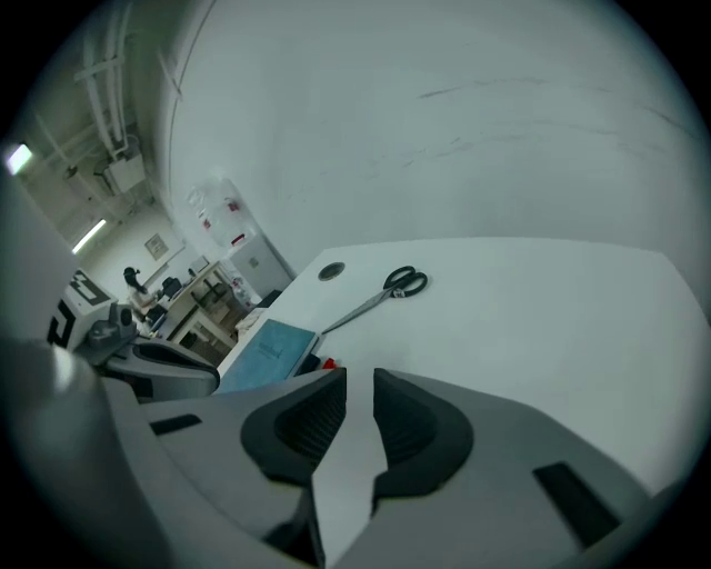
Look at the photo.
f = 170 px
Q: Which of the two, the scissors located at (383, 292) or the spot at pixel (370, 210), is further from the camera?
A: the spot at pixel (370, 210)
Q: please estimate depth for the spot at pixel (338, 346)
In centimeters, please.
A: 22.0 centimeters
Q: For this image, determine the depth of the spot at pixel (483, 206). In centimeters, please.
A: 37.9 centimeters
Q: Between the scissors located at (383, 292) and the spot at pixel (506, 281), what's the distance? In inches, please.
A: 7.1 inches
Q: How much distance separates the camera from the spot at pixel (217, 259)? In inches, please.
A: 92.9 inches
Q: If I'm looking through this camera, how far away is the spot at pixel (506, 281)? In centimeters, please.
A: 18.8 centimeters
